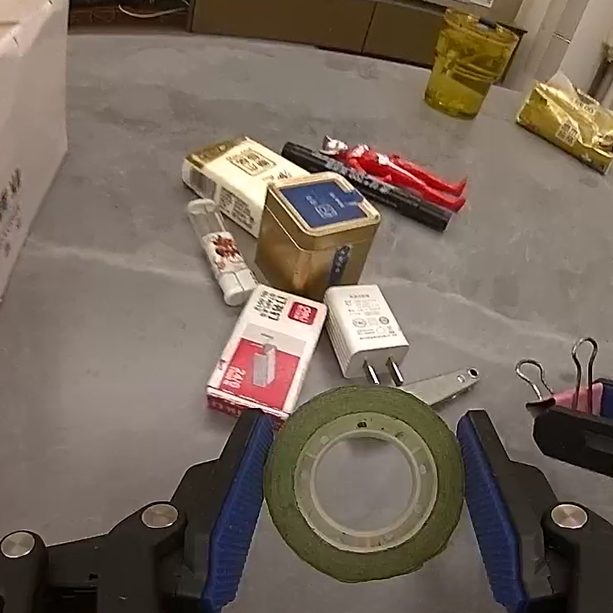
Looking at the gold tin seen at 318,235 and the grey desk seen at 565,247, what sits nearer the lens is the gold tin.
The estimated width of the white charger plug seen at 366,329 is 3.4 cm.
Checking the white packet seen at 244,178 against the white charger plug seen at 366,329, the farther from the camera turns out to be the white packet.
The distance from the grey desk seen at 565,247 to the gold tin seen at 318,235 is 25.3 cm.
